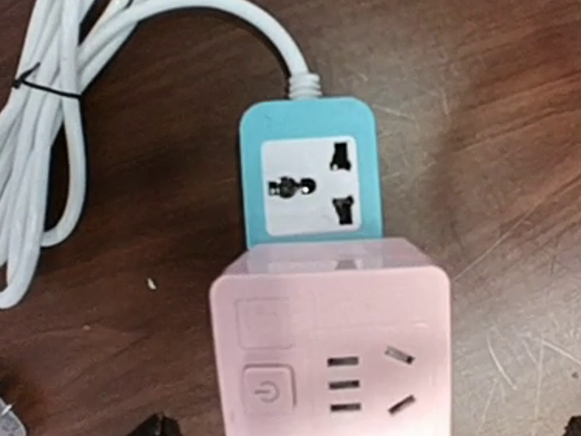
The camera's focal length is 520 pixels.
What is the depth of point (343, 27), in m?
0.217
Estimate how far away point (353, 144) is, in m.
0.185
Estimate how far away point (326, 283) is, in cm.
12.3
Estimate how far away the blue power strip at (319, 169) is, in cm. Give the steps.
Actual size ≈ 4.9 cm
Edge pixels: (241, 176), (378, 165)
Size in the image = √((378 − 241)² + (176 − 165)²) = 137 px
Distance = focal length × actual size ÷ size in the image = 520 × 4.9 ÷ 137 = 18.6 cm
